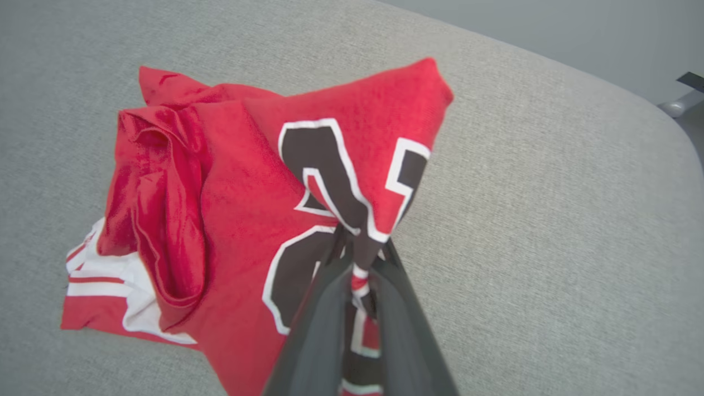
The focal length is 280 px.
the spot at column 131, row 140 vs the spot at column 604, row 226 nearer ... the spot at column 131, row 140
the spot at column 355, row 53 depth value ... 261 millimetres
the spot at column 560, row 29 z distance from camera ... 423 millimetres
camera depth of the spot at column 448, row 162 ... 225 millimetres
the spot at column 76, row 186 camera range ... 200 millimetres
d(the spot at column 131, row 140, the spot at column 448, row 162) ... 218 millimetres
the spot at column 608, row 15 distance from lens ... 378 millimetres
